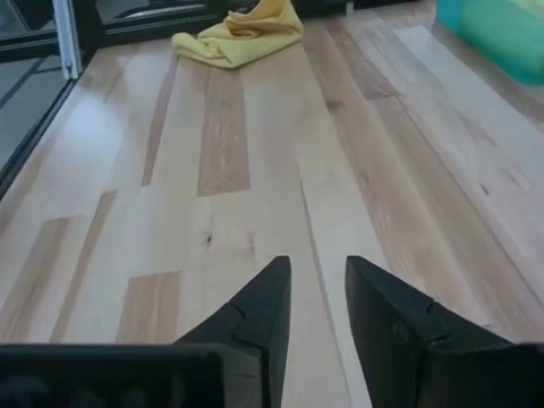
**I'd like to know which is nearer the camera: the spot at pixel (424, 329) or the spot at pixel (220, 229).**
The spot at pixel (424, 329) is in front.

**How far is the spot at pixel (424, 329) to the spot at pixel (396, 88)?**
Roughly 383 mm in a straight line.

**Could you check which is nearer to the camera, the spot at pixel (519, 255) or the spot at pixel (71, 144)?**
The spot at pixel (519, 255) is closer to the camera.

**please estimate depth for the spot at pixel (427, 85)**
Around 397 mm.

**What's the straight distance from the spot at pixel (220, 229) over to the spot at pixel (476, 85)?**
Best guess: 313 mm.

